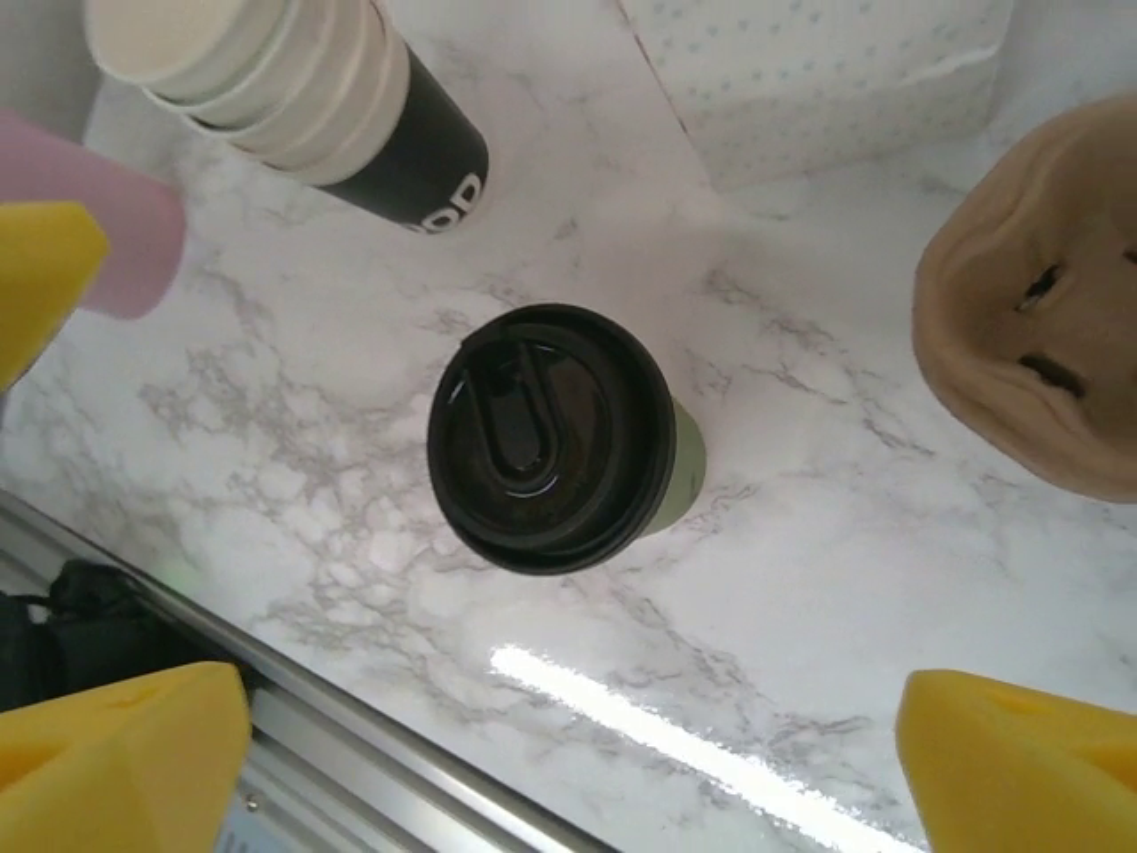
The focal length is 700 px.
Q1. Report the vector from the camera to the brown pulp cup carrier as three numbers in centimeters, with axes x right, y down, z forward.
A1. [16.0, -4.0, 24.3]

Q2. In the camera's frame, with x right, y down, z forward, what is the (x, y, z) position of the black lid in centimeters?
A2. [-0.5, 0.3, 21.3]

